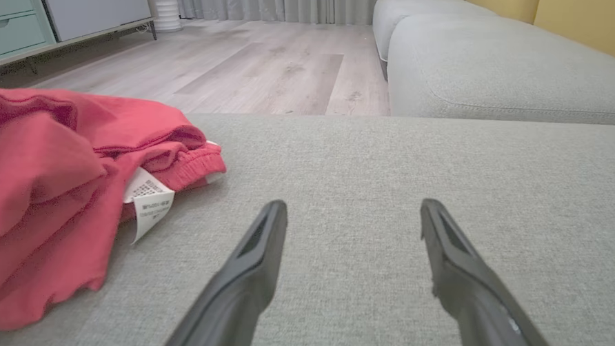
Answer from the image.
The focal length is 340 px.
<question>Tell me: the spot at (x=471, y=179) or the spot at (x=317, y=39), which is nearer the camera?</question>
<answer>the spot at (x=471, y=179)</answer>
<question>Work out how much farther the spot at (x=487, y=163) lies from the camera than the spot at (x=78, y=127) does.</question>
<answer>43 millimeters</answer>
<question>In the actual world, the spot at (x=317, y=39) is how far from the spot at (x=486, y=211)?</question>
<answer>2692 millimeters</answer>
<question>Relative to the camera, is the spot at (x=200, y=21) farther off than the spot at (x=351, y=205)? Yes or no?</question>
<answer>yes</answer>
